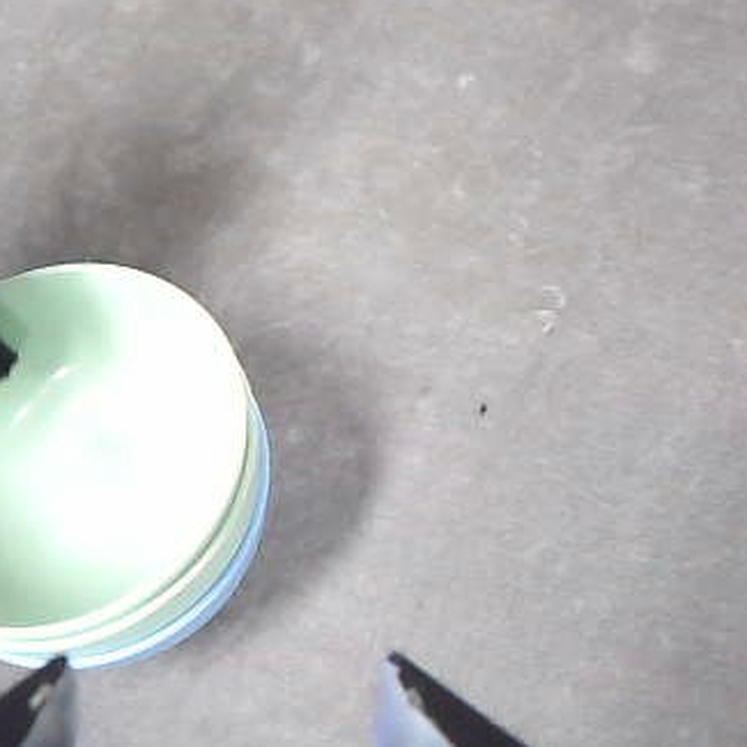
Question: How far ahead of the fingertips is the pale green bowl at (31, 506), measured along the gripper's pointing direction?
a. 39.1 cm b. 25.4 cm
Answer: b. 25.4 cm

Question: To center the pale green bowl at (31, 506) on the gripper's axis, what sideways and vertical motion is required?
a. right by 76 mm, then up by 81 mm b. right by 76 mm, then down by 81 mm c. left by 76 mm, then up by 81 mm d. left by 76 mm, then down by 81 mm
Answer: d. left by 76 mm, then down by 81 mm

